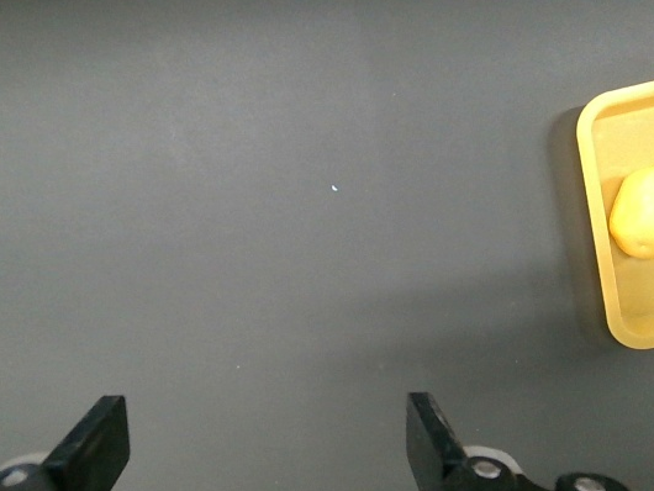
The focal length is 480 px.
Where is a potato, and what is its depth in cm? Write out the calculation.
Position in the image: (650, 211)
Edges: (649, 165), (649, 258)
Size in the image = 258 - 165 = 93 px
Physical size ≈ 8.9 cm
Distance = focal length × physical size / size in the image = 480 × 8.9 / 93 = 45.9 cm
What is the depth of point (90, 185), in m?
0.522
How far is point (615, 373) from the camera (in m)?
0.515
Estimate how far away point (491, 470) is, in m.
0.105
